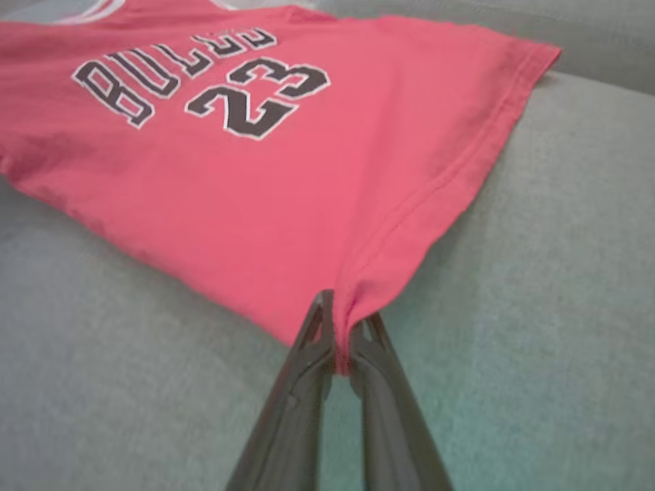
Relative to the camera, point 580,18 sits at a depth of 360 millimeters.
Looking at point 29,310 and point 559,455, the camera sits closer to point 559,455.
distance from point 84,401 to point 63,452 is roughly 24 millimeters
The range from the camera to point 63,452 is 148 millimeters.
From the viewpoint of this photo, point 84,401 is 158 millimeters away.
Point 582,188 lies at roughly 199 millimeters from the camera.
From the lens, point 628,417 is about 128 millimeters away.
